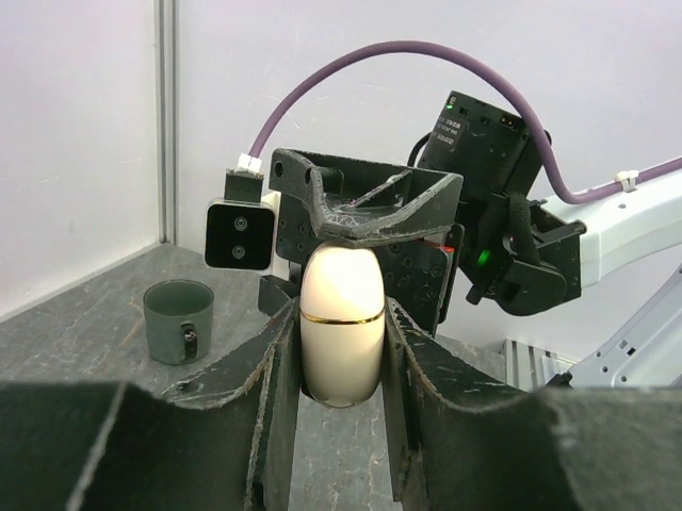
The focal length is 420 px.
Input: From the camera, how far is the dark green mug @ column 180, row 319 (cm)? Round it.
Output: About 52 centimeters from the camera.
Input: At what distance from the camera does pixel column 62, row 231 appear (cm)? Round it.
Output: Roughly 67 centimeters from the viewpoint.
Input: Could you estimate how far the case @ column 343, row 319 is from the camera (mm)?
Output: I'd estimate 115 millimeters.
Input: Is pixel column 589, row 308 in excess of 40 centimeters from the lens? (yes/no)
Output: Yes
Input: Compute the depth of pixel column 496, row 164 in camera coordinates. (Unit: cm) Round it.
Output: About 25 centimeters from the camera.
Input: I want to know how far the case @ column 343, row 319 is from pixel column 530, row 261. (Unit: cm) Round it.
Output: Estimated: 20 centimeters.
